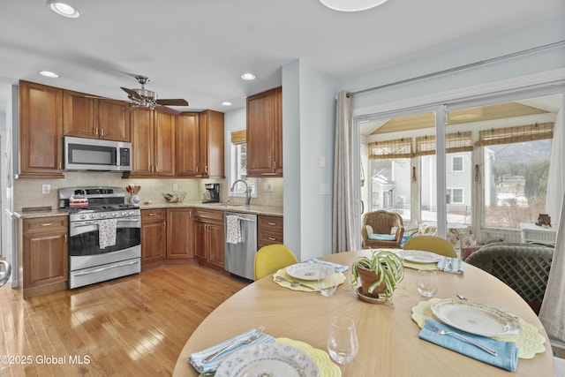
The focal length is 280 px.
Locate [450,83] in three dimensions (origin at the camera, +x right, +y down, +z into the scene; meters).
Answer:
(1.58, -0.99, 2.66)

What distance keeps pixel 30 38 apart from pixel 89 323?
2524 millimetres

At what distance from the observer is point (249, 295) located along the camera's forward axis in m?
1.26

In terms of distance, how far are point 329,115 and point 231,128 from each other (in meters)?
2.13

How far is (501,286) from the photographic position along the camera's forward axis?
1.39 meters

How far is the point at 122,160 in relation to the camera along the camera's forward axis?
409 centimetres

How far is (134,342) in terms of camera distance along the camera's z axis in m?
2.26

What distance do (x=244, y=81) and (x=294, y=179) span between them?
55.8 inches

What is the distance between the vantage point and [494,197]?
8.63 feet

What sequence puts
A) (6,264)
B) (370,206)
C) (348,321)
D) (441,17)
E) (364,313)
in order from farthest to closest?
(370,206) → (441,17) → (6,264) → (364,313) → (348,321)

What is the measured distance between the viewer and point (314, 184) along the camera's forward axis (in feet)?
10.0

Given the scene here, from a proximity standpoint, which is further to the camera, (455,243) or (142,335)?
(455,243)

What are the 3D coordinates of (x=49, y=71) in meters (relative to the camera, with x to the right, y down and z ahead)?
(-2.54, -1.27, 3.08)

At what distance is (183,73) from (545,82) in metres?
3.37

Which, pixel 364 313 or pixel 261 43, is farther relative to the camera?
pixel 261 43

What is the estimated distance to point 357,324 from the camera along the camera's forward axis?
102cm

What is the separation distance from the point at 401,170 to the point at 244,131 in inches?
101

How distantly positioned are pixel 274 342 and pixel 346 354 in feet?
0.72

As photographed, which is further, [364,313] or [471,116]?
[471,116]

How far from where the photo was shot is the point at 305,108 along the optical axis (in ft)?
9.61

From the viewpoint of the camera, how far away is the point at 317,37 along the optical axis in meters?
2.42

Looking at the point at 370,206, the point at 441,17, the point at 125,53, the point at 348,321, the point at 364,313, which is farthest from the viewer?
the point at 370,206

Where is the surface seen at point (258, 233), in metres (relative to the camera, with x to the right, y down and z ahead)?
(-0.30, 0.55, 3.46)
